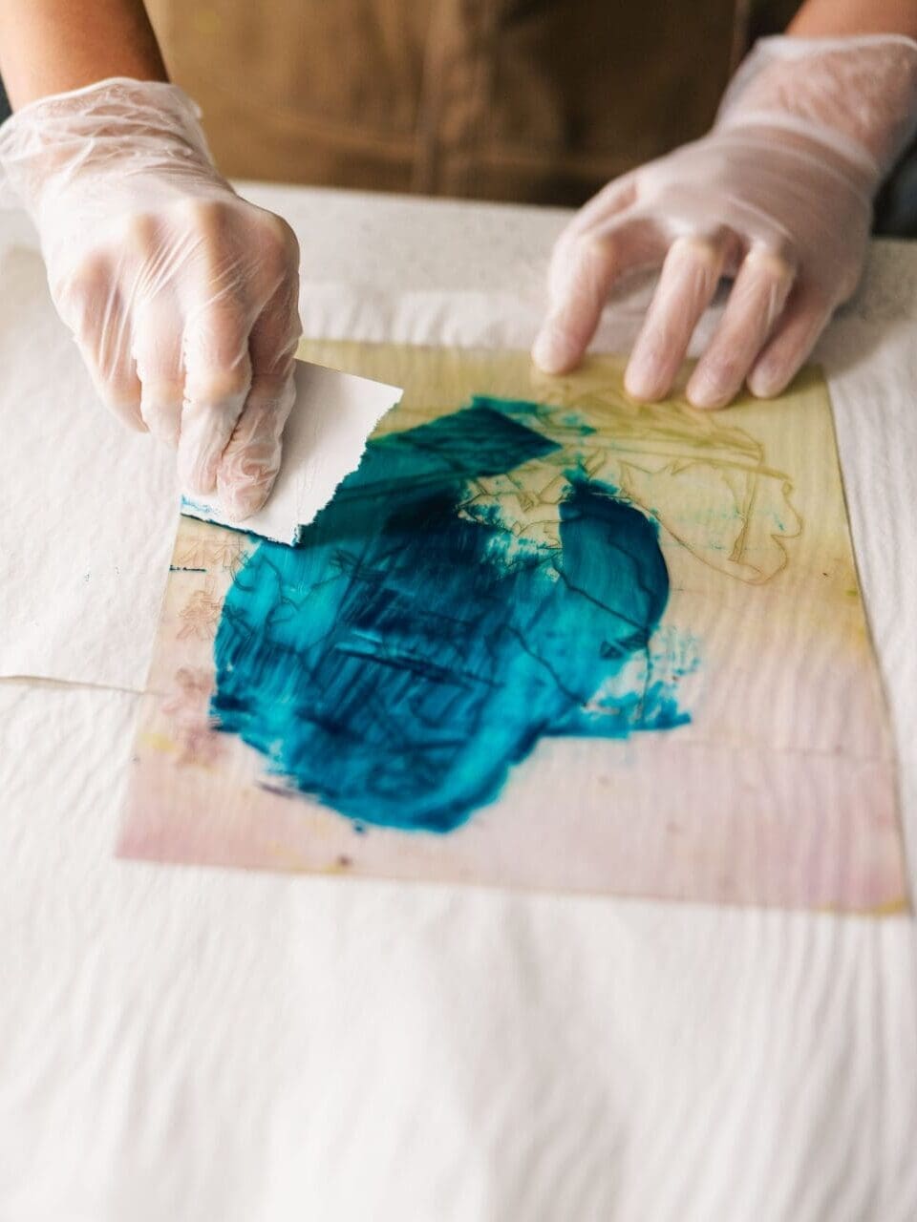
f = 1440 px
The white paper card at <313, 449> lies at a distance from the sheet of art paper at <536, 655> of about 114 mm.
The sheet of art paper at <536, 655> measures 255 mm across.
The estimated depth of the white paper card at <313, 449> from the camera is 538 mm.
